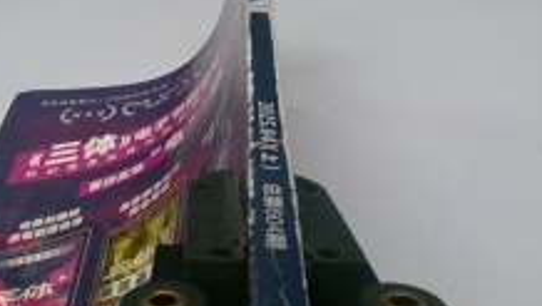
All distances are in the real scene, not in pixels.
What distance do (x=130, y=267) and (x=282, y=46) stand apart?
0.191m

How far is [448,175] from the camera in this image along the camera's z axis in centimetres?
23.4

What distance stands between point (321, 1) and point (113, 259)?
0.837ft

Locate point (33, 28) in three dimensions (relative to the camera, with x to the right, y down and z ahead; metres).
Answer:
(-0.183, -0.096, 0.406)

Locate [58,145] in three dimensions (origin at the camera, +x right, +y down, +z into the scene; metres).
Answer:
(-0.104, -0.004, 0.256)

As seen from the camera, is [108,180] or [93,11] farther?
[93,11]

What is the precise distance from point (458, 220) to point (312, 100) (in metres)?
0.104

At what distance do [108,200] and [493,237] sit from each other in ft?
0.499

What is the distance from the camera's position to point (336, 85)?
29.7cm

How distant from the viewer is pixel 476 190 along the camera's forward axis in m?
0.225

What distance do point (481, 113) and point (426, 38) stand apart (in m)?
0.078

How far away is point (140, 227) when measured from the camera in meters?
0.209

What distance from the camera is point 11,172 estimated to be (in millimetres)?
241

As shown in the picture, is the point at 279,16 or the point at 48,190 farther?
the point at 279,16

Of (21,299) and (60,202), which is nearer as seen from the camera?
(21,299)

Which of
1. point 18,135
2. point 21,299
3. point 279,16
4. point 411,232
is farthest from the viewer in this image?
point 279,16

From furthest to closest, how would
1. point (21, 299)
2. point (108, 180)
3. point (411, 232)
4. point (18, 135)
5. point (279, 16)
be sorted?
point (279, 16) → point (18, 135) → point (108, 180) → point (411, 232) → point (21, 299)

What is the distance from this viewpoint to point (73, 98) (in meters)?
0.288

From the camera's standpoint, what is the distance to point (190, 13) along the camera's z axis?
39.3 cm

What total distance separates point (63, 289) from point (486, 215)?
16.1 cm

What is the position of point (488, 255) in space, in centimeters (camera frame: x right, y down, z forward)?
(7.6, 3.7, 19.9)

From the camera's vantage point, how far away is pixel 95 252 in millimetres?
202

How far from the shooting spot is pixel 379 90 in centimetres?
29.1
